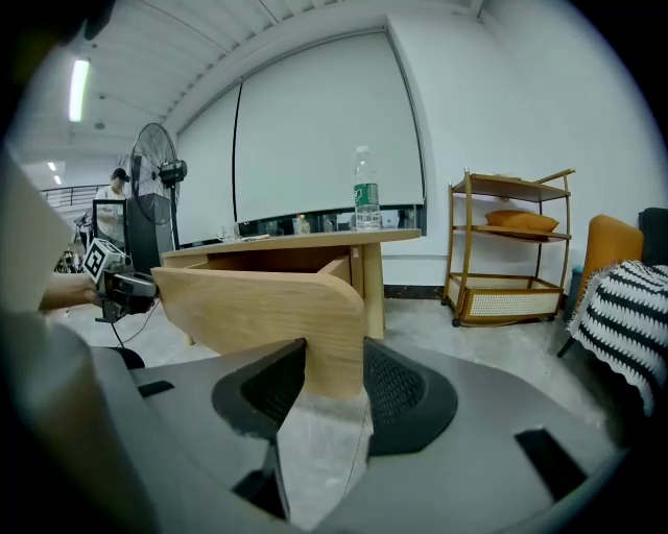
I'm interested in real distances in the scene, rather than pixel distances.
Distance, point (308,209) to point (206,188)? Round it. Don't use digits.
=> One hundred fifty-three centimetres
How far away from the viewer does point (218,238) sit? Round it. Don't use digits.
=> One hundred sixty-six centimetres
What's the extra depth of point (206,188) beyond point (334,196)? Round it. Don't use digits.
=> Forty-one centimetres
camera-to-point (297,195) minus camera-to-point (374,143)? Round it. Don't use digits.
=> Twenty-seven centimetres
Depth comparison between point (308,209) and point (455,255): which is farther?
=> Point (308,209)
